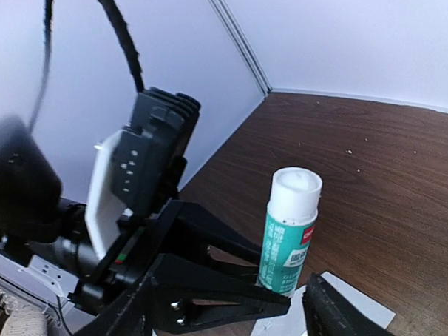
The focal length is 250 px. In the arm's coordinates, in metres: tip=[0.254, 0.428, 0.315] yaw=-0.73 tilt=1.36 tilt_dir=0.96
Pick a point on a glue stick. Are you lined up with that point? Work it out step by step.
Glue stick: pixel (291, 214)
Spot straight below the gripper: (268, 314)
Offset right in the picture ≈ 0.032 m
Offset up in the picture ≈ 0.024 m
Picture right, in the arm's axes = (cos(yaw), sin(yaw)) = (cos(-0.73), sin(-0.73)) = (0.745, -0.667)
Picture up, in the arm's axes = (-sin(yaw), cos(yaw)) = (0.667, 0.745)
Move = offset right × picture right + offset up × picture up = 0.032 × (0.745, -0.667) + 0.024 × (0.667, 0.745) = (0.040, -0.003) m
Target = tip + move = (0.254, 0.428) + (0.040, -0.003) = (0.294, 0.425) m
Distance to move = √(0.040² + (-0.003)²) = 0.040 m
Lined up (within 0.02 m)? 0.040 ≥ 0.02, so no
